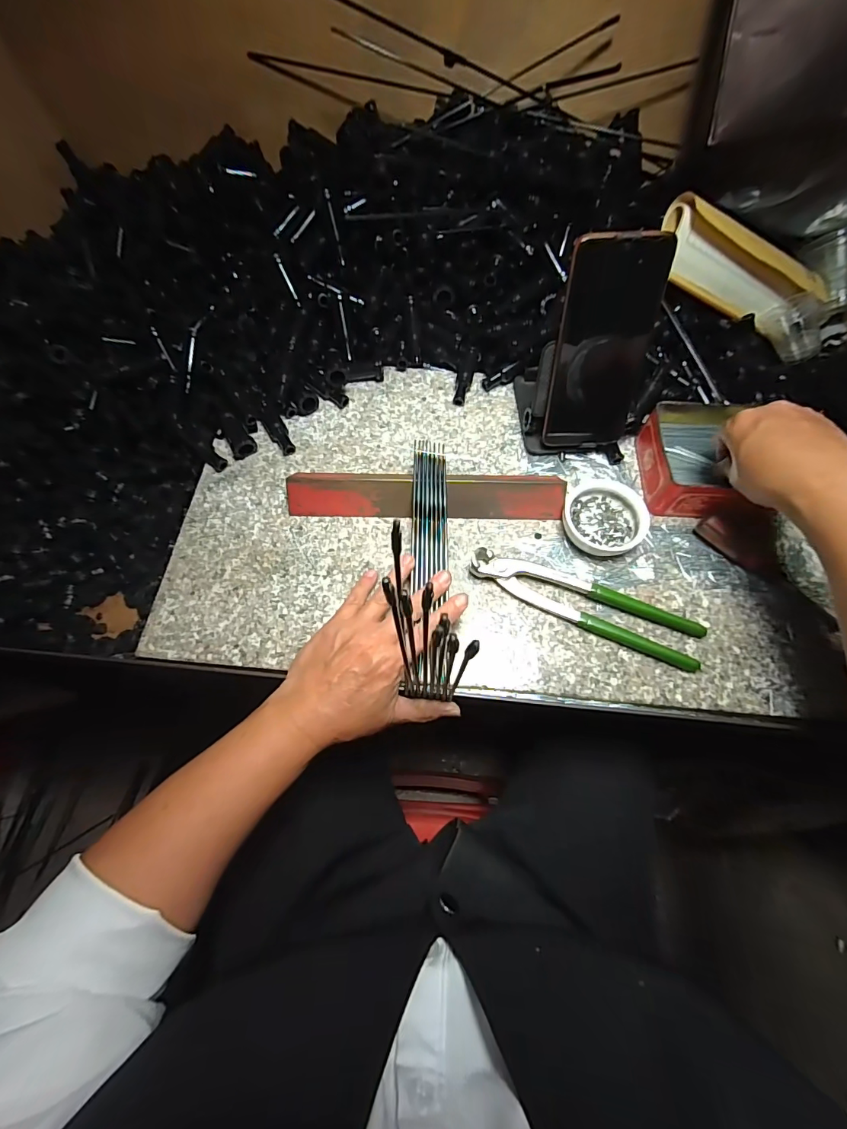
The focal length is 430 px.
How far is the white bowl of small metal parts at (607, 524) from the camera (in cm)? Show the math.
Endpoints: (561, 518), (650, 518)
Physical span ~ 8.1 cm
Apparent span = 650 - 561 = 89 px
Depth = focal length * physical span / apparent span = 430 * 8.1 / 89 = 39.1 cm
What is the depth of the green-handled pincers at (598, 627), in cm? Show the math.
Endpoints: (468, 570), (698, 661)
Physical span ~ 21.2 cm
Apparent span = sqrt((698 - 468)**2 + (661 - 570)**2) = 247 px
Depth = focal length * physical span / apparent span = 430 * 21.2 / 247 = 36.9 cm
